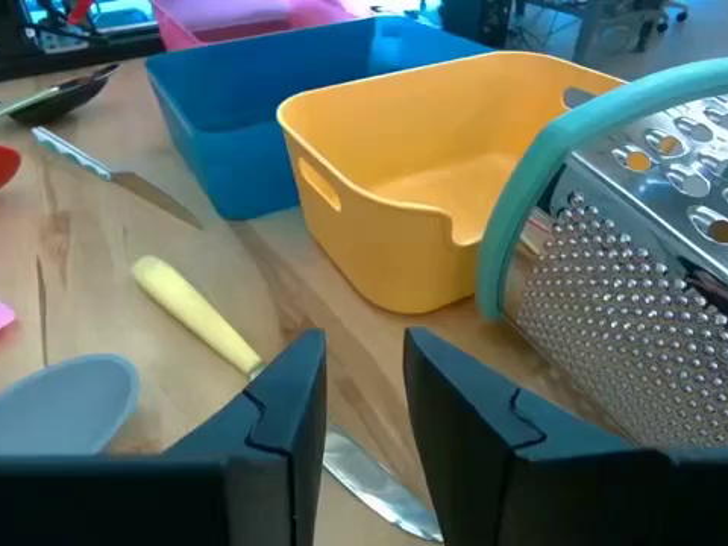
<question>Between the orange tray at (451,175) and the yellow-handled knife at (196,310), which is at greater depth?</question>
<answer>The farther one is the orange tray.</answer>
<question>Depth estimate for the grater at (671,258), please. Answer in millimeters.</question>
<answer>Its depth is about 158 mm.</answer>
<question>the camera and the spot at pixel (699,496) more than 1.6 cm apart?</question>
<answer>Yes.</answer>
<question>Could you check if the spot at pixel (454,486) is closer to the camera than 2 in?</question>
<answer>No.</answer>
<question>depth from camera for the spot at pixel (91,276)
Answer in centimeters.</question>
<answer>Around 28.4 cm.</answer>
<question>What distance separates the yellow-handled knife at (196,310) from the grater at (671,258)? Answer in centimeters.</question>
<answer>About 20.4 cm.</answer>
